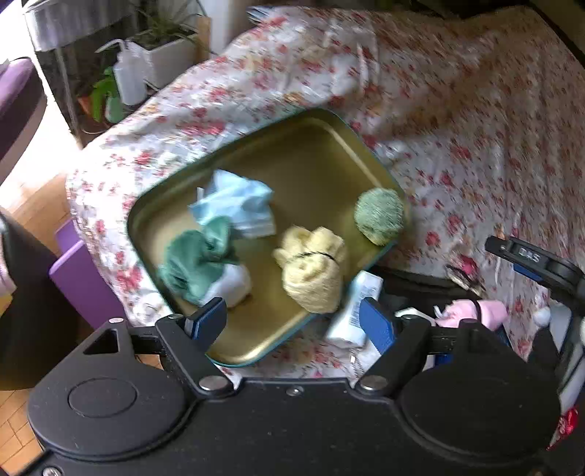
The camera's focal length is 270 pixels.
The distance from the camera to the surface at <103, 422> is 3.7cm.
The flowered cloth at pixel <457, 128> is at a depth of 43.2cm.
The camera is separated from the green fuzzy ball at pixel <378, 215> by 29.2cm.
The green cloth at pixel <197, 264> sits 21.6cm from the camera.
